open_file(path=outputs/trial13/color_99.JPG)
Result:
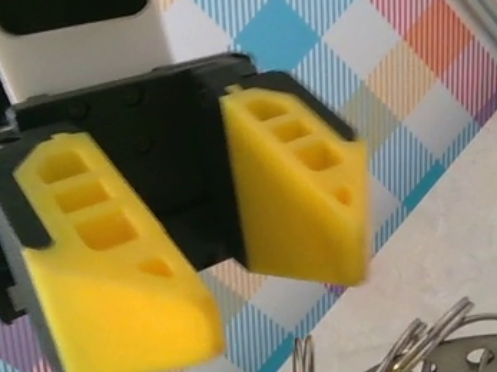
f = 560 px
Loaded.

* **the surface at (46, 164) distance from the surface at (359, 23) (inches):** 28.4
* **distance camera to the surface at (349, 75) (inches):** 31.4
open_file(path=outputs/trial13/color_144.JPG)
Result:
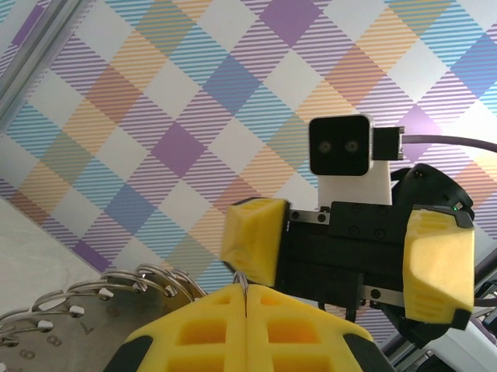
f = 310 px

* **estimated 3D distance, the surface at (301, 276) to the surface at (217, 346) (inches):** 6.2
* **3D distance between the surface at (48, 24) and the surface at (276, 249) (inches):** 25.8
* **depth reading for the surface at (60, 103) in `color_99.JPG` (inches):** 6.2
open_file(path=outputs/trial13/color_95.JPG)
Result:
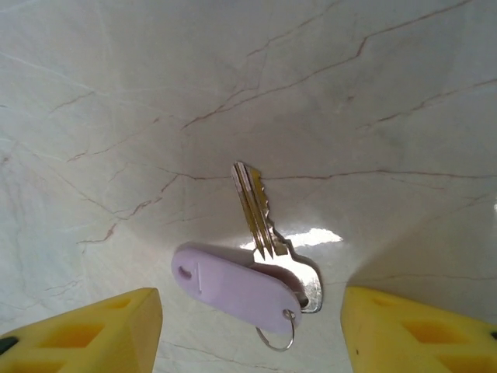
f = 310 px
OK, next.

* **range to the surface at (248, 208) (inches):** 3.5
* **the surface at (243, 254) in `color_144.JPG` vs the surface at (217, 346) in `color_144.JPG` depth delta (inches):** 3.8
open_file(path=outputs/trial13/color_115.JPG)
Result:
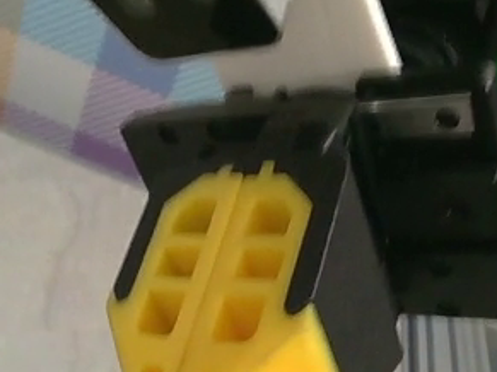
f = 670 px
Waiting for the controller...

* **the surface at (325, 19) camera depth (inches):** 6.5
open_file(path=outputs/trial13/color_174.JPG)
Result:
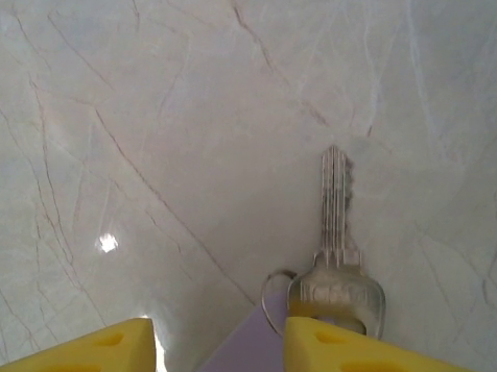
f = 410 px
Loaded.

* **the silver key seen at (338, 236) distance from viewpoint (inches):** 4.4
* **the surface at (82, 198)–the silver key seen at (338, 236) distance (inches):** 3.0
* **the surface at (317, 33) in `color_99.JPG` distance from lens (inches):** 30.6
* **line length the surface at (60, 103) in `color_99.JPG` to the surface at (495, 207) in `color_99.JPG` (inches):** 23.5
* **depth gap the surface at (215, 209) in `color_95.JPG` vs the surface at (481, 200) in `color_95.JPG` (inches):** 1.1
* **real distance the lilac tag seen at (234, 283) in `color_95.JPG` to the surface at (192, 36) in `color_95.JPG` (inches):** 3.0
